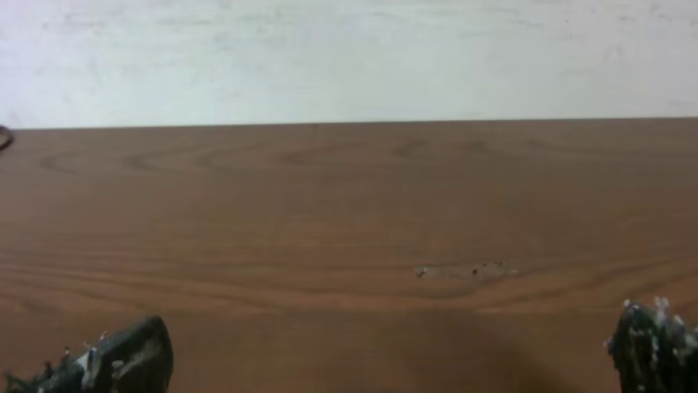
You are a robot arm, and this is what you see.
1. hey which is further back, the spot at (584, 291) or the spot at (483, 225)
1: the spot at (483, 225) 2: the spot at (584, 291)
1
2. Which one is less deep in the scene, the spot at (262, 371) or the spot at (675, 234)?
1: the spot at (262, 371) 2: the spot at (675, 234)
1
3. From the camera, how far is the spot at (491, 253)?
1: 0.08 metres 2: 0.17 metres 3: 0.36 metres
3
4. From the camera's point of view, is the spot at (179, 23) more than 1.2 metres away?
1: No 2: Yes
1
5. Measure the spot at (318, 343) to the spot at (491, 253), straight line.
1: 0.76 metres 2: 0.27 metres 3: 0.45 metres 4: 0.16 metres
4
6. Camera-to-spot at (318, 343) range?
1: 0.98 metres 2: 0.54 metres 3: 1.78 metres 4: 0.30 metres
4
